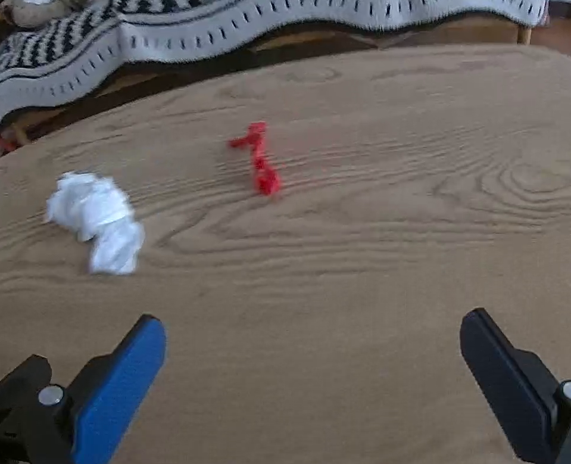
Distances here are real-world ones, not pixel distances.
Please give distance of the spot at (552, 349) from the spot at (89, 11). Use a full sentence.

Going straight from the spot at (552, 349) to the spot at (89, 11) covers 43.3 inches.

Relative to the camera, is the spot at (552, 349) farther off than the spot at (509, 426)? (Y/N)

Y

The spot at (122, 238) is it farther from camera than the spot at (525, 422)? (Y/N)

Y

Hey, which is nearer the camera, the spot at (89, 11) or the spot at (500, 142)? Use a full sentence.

Between the spot at (89, 11) and the spot at (500, 142), the one closer to the camera is the spot at (500, 142).

